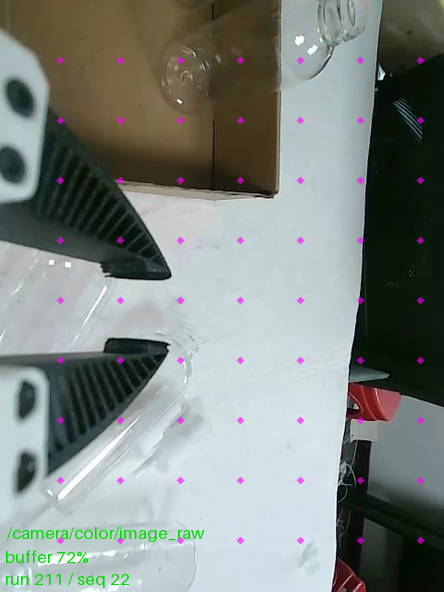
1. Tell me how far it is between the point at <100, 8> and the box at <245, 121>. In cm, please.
9.6 centimetres
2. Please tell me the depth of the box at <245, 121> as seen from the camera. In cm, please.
25.4 centimetres
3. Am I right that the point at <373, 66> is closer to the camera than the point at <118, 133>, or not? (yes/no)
no
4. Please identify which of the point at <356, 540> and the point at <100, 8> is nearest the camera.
the point at <100, 8>
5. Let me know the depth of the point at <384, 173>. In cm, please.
64.1 centimetres
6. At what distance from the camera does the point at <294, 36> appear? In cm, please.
20.5 centimetres
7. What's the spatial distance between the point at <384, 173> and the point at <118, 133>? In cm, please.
52.4 centimetres
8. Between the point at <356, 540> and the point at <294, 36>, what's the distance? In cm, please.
248.2 centimetres
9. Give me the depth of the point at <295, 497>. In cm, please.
38.2 centimetres
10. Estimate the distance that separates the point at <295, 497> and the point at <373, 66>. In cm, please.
42.2 centimetres
